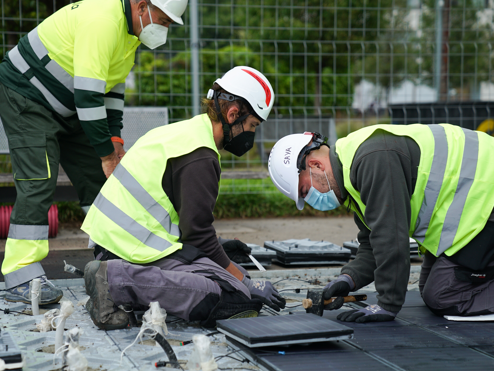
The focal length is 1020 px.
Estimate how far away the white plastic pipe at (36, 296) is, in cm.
552.3
